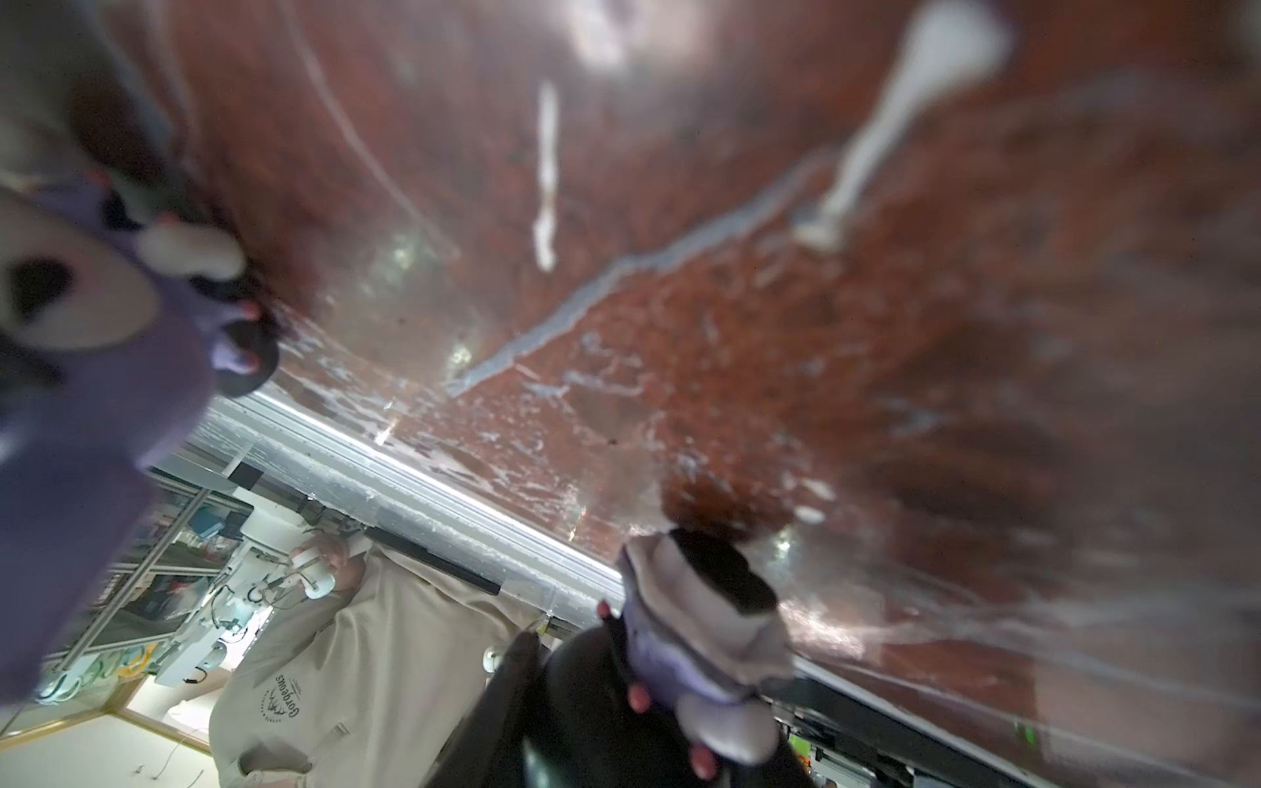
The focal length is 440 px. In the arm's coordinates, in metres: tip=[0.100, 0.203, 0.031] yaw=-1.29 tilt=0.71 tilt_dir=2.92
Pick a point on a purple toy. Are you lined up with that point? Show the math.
Purple toy: at (115, 346)
Going straight down, the gripper lands at: (647, 541)
Error right in the image ≈ -0.058 m
Error up in the image ≈ 0.068 m
Image right, in the arm's axes = (cos(yaw), sin(yaw)) = (cos(-1.29), sin(-1.29)) = (0.277, -0.961)
Image up, in the arm's axes = (-sin(yaw), cos(yaw)) = (0.961, 0.277)
Move = error right · image right + error up · image up = -0.058 · (0.277, -0.961) + 0.068 · (0.961, 0.277) = (0.049, 0.075) m
Target = tip + move = (0.100, 0.203) + (0.049, 0.075) = (0.149, 0.278) m
Distance to move = √(0.049² + 0.075²) = 0.090 m
Lined up (within 0.02 m)? 0.090 ≥ 0.02, so no
